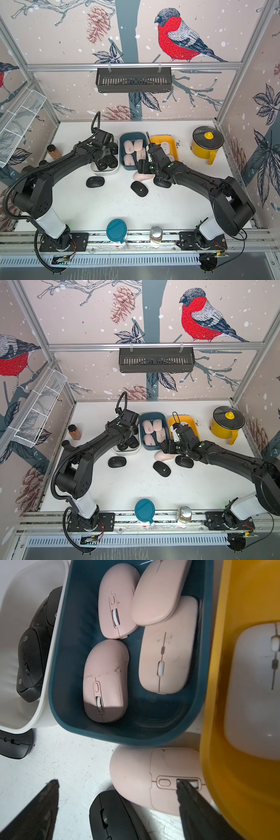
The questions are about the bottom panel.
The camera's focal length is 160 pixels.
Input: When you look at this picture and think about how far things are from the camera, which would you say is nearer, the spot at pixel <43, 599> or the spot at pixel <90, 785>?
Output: The spot at pixel <90, 785>, I think.
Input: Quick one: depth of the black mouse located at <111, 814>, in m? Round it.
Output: Estimated at 0.17m.
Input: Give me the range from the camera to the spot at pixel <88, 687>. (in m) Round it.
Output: It's about 0.19m away.
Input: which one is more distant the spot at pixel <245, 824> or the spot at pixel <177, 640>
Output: The spot at pixel <177, 640> is further away.
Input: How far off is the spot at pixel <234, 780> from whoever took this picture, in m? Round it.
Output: The camera is 0.16m from the spot at pixel <234, 780>.
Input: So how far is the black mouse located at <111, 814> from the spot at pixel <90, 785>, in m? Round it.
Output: They're about 0.05m apart.
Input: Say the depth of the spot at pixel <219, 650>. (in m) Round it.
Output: Around 0.12m.
